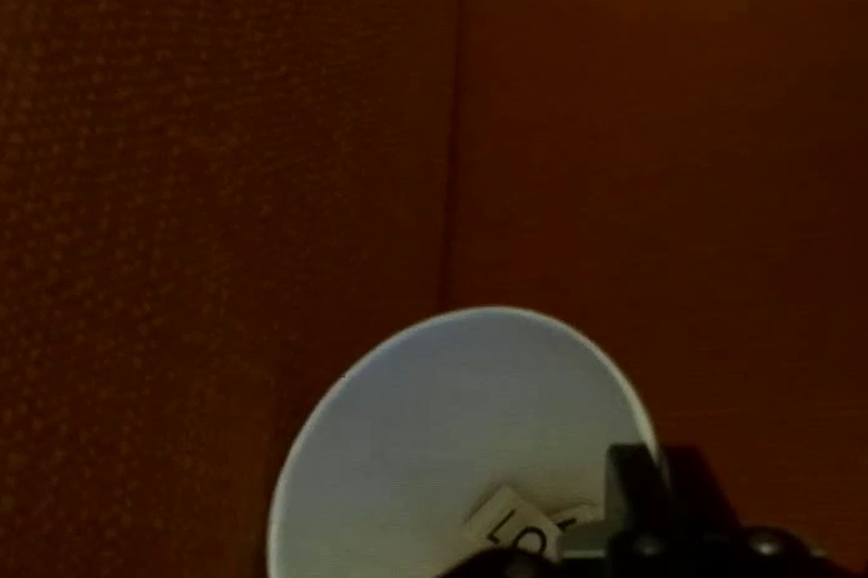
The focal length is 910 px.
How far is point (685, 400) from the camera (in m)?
0.287
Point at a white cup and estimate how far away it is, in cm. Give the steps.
Location: (486, 404)
Endpoints: (267, 540), (610, 360)
Apparent span = √((610 - 267)² + (540 - 360)²) = 387 px
Real span ≈ 7.5 cm
Depth = focal length · real span / apparent span = 910 · 7.5 / 387 = 17.6 cm
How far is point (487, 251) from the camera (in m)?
0.321
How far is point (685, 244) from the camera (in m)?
0.300
